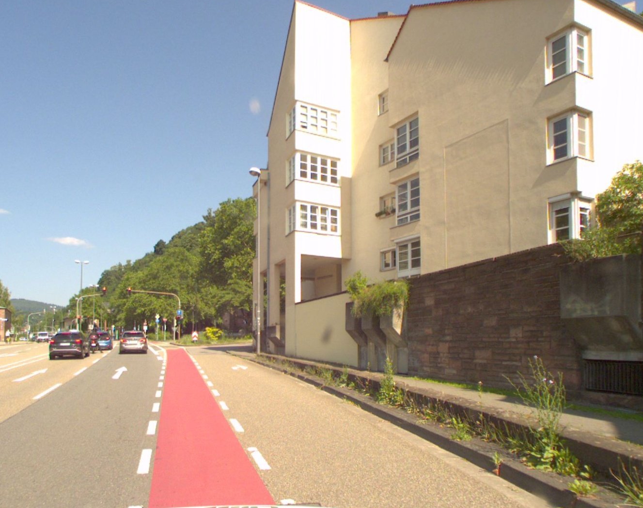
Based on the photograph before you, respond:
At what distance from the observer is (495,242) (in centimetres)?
1895

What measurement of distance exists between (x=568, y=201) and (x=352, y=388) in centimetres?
1038

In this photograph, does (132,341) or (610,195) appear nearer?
(610,195)

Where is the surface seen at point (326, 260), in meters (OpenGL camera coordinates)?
(0.04, -0.40, -27.76)

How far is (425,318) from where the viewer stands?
1404 centimetres

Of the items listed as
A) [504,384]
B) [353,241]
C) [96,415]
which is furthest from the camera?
[353,241]

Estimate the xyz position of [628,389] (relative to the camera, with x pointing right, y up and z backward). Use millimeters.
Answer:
(5229, -2417, -9118)

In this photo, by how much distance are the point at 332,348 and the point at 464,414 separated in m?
13.4

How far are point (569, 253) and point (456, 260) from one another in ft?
33.8

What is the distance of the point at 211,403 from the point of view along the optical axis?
9.27 metres

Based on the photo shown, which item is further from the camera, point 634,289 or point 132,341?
point 132,341

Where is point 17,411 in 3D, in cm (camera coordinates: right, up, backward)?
(-599, -298, -800)

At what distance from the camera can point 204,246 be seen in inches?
2550

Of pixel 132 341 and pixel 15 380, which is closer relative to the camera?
pixel 15 380

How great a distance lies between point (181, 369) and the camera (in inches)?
692

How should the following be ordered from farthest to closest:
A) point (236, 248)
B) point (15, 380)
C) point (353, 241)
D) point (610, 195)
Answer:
point (236, 248), point (353, 241), point (610, 195), point (15, 380)

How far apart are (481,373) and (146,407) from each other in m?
8.01

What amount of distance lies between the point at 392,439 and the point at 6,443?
541 cm

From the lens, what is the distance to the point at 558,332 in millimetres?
10241

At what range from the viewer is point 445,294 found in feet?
44.5

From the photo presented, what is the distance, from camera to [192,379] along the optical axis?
13898 mm

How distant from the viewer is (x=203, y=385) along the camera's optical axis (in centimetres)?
1246

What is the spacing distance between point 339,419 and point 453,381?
570 cm
